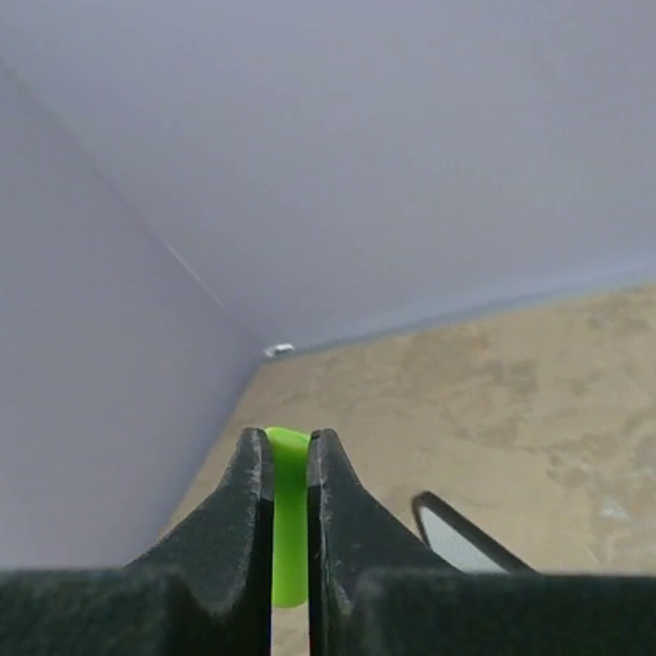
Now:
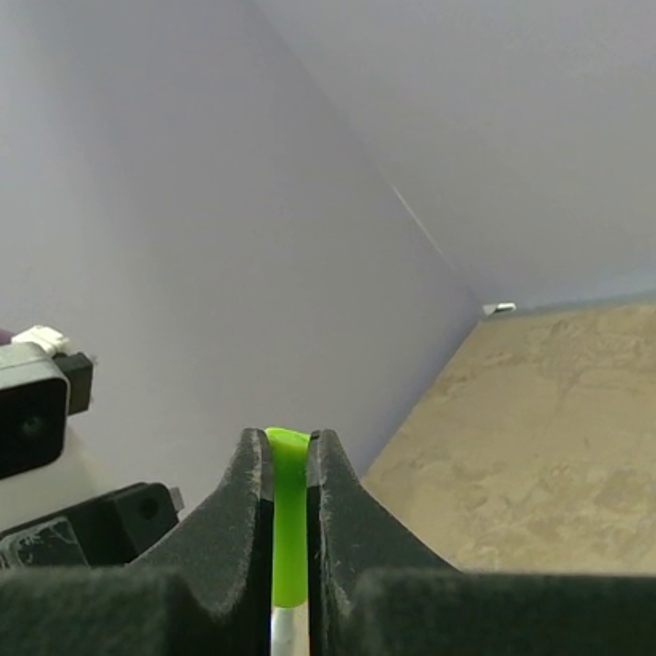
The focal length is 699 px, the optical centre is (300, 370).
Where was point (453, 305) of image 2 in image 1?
[235, 351]
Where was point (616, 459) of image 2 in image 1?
[391, 477]
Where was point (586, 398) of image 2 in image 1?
[361, 425]
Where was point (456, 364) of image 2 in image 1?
[244, 407]
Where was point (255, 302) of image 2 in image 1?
[36, 366]
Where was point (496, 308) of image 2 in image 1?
[276, 350]
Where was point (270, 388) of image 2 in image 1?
[60, 453]
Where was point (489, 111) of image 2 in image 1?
[248, 171]
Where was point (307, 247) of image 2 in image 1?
[85, 307]
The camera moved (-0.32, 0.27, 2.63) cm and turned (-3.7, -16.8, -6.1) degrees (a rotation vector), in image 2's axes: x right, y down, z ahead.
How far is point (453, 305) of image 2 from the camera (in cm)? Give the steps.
Same point in image 1: (235, 351)
Lens distortion: small
With the camera's turn undone = (235, 351) rotated by (3.7, 16.8, 6.1) degrees = (447, 309)
Shift in x = 447 - 453 = -6 px, too small to triangulate
Estimated depth: about 95.3 cm
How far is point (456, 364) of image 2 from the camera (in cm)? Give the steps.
Same point in image 1: (244, 407)
Lens distortion: small
With the camera's turn undone = (244, 407) rotated by (3.7, 16.8, 6.1) degrees = (450, 367)
Shift in x = 450 - 456 = -6 px, too small to triangulate
Estimated depth: about 89.4 cm
